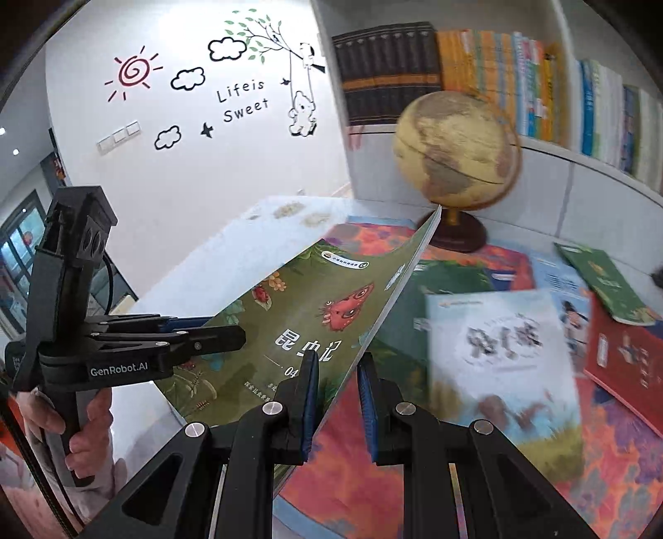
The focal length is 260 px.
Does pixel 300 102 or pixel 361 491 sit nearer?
pixel 361 491

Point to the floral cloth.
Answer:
(601, 455)

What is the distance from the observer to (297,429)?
0.071 metres

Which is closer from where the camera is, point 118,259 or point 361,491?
point 361,491

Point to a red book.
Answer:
(621, 364)

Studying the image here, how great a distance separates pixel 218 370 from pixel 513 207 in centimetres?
56.2

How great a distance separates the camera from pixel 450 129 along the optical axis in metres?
0.247

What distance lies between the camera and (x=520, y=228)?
0.415m

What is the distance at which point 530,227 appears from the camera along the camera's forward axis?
41.0cm

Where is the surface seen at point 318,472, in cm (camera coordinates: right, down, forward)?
(-1.5, 16.4, 19.2)

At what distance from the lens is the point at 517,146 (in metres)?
0.256

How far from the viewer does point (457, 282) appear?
0.320 meters

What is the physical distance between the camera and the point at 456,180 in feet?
0.936

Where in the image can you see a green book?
(601, 282)

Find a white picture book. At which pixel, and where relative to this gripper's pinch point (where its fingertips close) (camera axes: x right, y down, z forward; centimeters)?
(497, 343), offset (16.8, 1.5, 9.4)

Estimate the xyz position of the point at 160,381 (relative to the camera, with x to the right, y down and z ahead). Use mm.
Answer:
(-128, 64, 147)

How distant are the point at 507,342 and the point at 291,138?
2073 millimetres

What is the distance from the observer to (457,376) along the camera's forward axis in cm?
21.8

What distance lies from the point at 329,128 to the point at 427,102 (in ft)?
7.415

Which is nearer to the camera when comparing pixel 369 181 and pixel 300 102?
pixel 369 181

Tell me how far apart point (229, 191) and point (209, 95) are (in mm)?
680

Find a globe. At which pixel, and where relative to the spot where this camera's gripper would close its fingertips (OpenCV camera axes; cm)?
[455,154], offset (15.1, -21.2, 13.1)
